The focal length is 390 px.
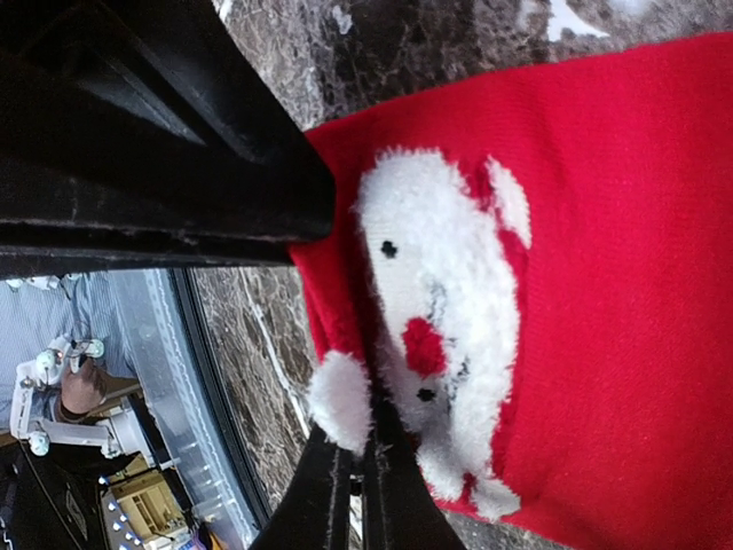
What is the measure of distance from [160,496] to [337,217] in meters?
4.149

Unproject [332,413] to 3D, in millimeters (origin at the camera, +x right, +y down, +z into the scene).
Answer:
(-4, 24, 66)

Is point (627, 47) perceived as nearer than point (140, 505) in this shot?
Yes

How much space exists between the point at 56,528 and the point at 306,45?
4.034 metres

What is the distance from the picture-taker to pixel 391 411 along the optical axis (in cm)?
6.9

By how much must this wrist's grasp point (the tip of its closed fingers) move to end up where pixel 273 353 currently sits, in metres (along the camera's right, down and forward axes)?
(-0.030, -0.003, 0.052)

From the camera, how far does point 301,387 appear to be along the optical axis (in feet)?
0.401

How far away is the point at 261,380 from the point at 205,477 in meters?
0.266

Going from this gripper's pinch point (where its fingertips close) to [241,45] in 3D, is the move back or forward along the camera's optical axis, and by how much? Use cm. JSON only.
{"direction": "forward", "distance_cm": 2.1}

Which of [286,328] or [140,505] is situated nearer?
[286,328]

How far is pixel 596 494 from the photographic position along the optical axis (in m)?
0.047

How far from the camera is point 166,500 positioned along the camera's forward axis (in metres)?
3.113

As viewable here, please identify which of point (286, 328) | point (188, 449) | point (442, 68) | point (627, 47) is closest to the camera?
point (627, 47)

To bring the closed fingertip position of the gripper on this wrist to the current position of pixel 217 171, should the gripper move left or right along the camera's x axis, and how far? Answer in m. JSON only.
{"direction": "left", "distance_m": 0.019}

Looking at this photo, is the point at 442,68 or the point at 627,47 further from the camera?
the point at 442,68

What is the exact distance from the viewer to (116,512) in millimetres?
2800

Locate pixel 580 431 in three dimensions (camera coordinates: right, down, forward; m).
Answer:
(0.034, 0.023, 0.049)

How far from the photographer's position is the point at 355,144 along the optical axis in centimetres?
6.8

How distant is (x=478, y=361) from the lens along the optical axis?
59mm

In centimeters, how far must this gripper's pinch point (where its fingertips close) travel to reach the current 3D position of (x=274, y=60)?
9.0

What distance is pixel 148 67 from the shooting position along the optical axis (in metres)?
0.054

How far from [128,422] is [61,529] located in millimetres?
3118

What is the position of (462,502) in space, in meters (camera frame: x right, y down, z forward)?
(0.020, 0.043, 0.064)

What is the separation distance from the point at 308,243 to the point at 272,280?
0.178ft

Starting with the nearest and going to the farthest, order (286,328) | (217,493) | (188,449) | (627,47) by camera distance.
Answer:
(627,47), (286,328), (217,493), (188,449)

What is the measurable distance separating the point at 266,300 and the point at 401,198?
75 mm

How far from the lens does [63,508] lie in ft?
7.599
